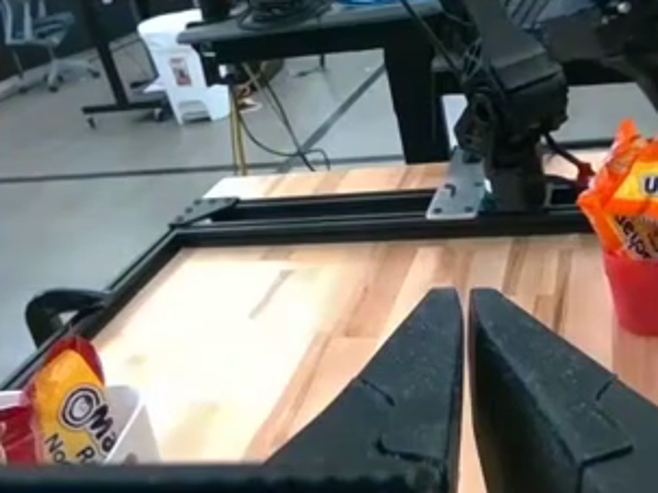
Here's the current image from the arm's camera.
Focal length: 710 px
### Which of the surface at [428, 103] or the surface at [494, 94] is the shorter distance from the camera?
The surface at [494, 94].

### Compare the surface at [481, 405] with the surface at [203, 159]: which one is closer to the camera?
The surface at [481, 405].

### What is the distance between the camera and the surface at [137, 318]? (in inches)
26.6 in.

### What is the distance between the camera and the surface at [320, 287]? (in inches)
25.4 in.

